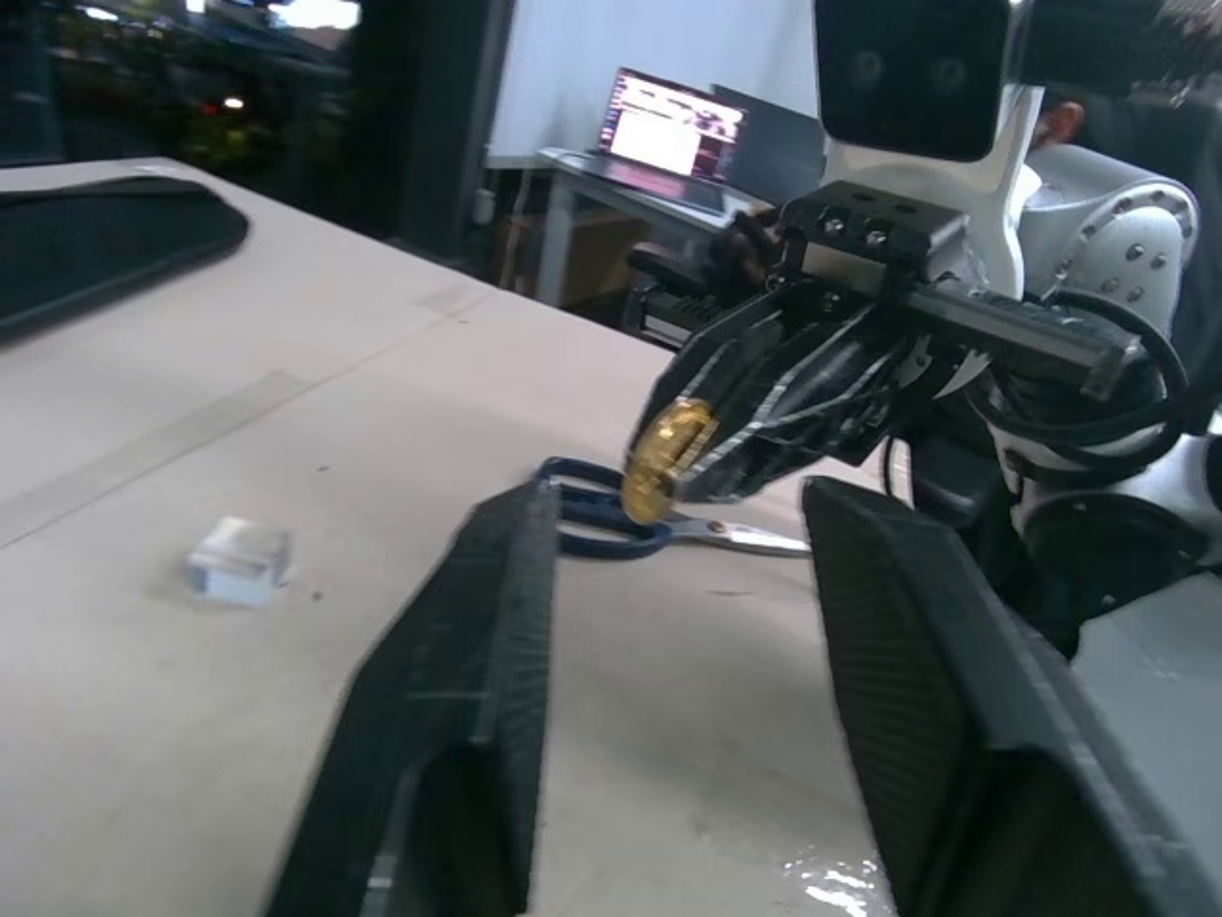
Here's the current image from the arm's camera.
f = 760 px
<question>How long is the gold coin located at (x=673, y=444) at its longest point in inches?</question>
<answer>0.9 inches</answer>
<question>I want to know how far the gold coin located at (x=673, y=444) is from the camera. In inches, please.</question>
<answer>4.8 inches</answer>
